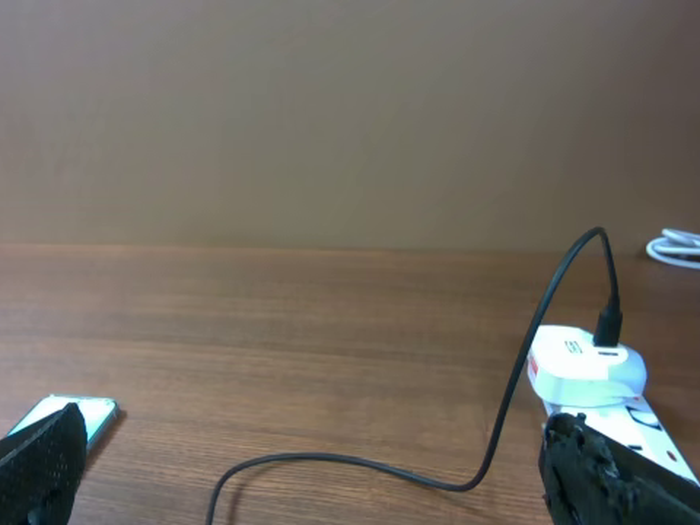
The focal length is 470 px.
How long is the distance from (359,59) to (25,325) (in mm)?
472

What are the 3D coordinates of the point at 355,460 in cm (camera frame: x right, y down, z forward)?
(0.3, 13.5, 32.3)

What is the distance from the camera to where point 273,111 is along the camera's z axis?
578 millimetres

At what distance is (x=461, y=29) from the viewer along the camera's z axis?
1.725ft

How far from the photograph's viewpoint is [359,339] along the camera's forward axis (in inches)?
17.98

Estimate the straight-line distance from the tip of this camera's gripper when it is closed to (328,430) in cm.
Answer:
26.9

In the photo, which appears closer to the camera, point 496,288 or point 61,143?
point 496,288

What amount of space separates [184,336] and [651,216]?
568 millimetres

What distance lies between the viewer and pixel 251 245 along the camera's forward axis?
2.171 ft

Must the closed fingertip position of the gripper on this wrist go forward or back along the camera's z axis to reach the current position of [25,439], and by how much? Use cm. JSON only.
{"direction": "back", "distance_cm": 2.2}

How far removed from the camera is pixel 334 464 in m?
0.32

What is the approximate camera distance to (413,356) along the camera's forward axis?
0.43m

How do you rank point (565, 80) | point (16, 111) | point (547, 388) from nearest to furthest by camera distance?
1. point (547, 388)
2. point (565, 80)
3. point (16, 111)

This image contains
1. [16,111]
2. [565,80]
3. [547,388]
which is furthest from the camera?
[16,111]

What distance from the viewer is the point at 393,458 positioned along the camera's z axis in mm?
325

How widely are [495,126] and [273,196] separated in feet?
0.94

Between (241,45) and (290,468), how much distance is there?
1.526 feet

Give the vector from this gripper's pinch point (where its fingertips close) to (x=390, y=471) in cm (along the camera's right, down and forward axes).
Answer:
(3.3, 10.4, 22.1)

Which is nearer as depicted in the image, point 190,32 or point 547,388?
point 547,388

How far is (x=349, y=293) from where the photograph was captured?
1.756ft

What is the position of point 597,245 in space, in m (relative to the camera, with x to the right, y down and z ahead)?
(0.313, -0.022, 0.625)

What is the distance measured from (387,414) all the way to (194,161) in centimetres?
42.4

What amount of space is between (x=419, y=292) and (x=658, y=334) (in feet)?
0.74

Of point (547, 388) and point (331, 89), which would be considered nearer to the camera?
point (547, 388)

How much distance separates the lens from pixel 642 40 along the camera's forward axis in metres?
0.52

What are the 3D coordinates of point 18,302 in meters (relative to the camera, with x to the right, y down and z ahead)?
(-0.388, 0.047, 0.522)

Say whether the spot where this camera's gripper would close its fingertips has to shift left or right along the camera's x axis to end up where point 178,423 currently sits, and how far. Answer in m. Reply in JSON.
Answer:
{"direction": "left", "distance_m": 0.124}
